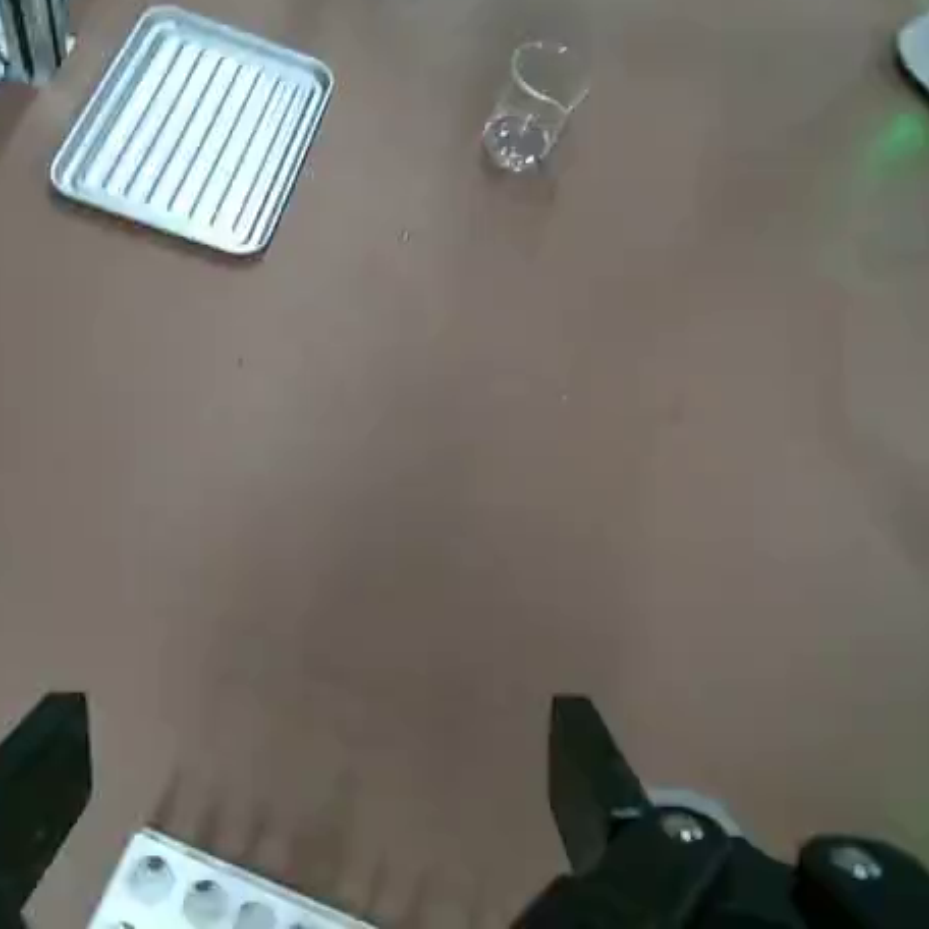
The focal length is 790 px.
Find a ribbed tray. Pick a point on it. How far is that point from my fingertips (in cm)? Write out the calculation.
Where the fingertips would meet: at (324, 707), depth ~ 15.6 cm
Ribbed tray: at (188, 143), depth ~ 73.1 cm
Ahead = object depth - fingertip depth = 73.1 - 15.6 = 57.5 cm
Right of the fingertips ~ -15.6 cm
Down from the fingertips ~ -33.6 cm
Distance = sqrt(ahead**2 + right**2 + down**2) = sqrt(57.5**2 + (-15.6)**2 + (-33.6)**2) = 68.4 cm
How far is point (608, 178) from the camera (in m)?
0.830
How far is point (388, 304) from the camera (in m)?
0.711
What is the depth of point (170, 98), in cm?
74.7
